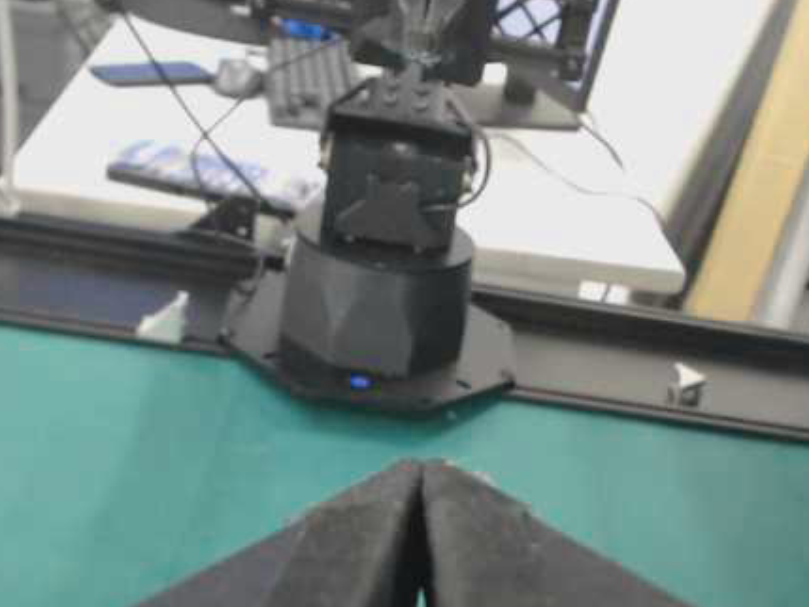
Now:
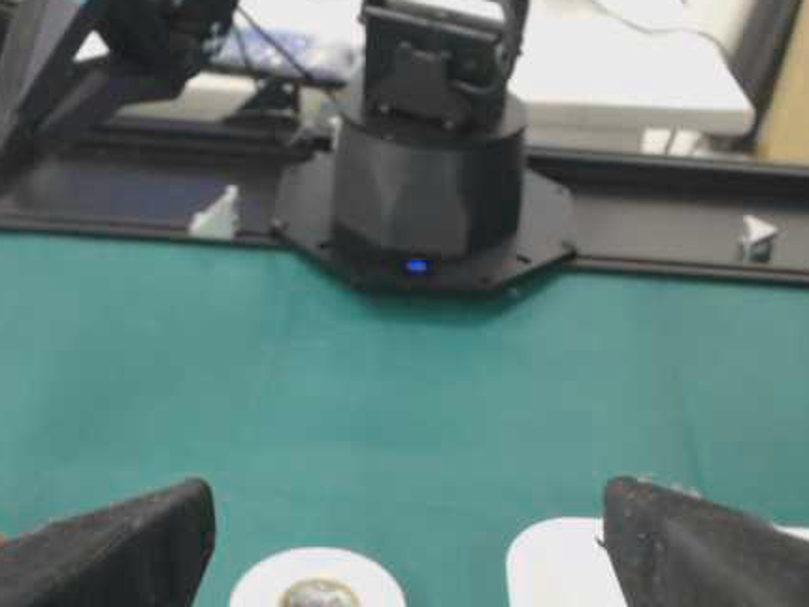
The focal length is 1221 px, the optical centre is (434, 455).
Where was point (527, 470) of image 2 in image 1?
hidden
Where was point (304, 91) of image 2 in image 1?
[259, 216]
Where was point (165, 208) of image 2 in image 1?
[113, 309]
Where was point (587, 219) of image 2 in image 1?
[525, 354]
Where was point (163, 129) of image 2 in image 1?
[117, 236]
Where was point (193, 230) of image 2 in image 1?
[140, 332]
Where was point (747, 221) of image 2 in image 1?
[677, 369]
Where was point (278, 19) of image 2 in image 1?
[236, 149]
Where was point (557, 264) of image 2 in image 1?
[495, 392]
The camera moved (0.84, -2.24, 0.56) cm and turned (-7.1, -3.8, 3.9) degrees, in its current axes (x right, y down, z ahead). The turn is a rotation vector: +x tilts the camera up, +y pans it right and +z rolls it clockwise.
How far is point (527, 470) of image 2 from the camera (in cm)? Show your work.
Match in image 1: hidden, so can't triangulate
Estimated depth ≈ 63.1 cm
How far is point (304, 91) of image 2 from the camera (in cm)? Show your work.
Match in image 1: (259, 216)
Lens distortion: small
With the camera's turn undone = (259, 216) rotated by (7.1, 3.8, -3.9) degrees = (315, 67)
Parallax in y = 67 - 91 = -24 px
Pixels from centre = 67 - 455 = -388 px
Depth = (focal length · move down - pixels from centre · move ahead) / parallax = (1221 · (-2.24) - (-388) · 0.56) / (-24) = (-2735.04 - (-217.28)) / (-24) = -2517.76 / (-24) = 104.9 cm
